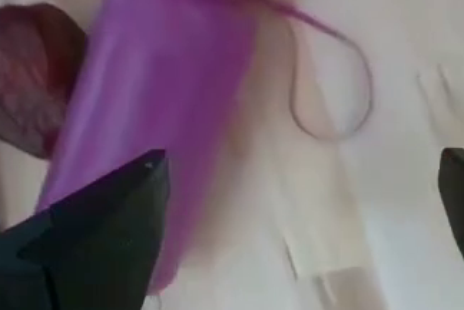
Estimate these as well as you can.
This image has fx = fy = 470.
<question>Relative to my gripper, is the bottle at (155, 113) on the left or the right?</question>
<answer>left</answer>
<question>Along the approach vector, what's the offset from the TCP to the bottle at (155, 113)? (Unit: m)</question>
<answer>0.078</answer>
